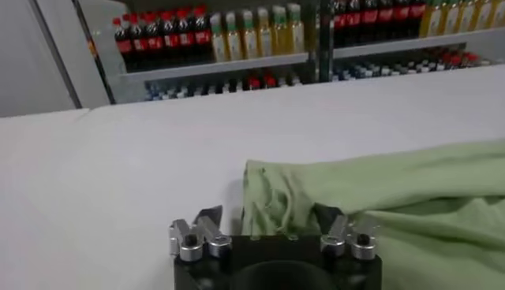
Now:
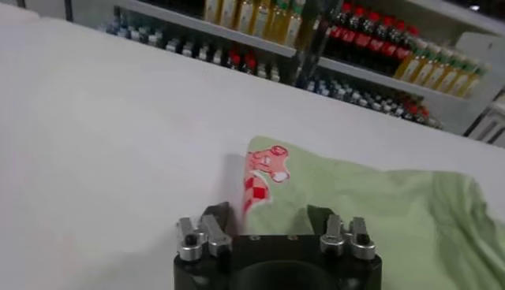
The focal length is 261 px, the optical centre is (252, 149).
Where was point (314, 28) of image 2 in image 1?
[317, 27]
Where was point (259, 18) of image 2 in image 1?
[263, 40]
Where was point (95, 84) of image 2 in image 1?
[139, 143]
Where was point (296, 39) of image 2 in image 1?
[304, 43]
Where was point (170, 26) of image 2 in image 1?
[191, 80]
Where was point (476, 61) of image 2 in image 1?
out of view
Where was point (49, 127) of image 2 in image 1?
[112, 184]
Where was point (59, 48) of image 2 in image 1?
[107, 126]
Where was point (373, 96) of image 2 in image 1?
[405, 64]
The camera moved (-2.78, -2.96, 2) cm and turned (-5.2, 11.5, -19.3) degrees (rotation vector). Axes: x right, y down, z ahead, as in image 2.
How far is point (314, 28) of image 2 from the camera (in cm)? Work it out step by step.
In image 1: (317, 27)
Lens distortion: small
Without the rotation = (317, 27) rotated by (5.2, -11.5, 19.3) degrees = (306, 24)
Parallax in x = 306 - 314 = -8 px, too small to triangulate
Depth ≈ 105.5 cm
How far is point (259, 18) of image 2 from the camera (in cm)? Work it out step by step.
In image 1: (263, 40)
Lens distortion: small
Without the rotation = (263, 40) rotated by (5.2, -11.5, 19.3) degrees = (252, 13)
Parallax in x = 252 - 259 = -7 px, too small to triangulate
Depth ≈ 111.3 cm
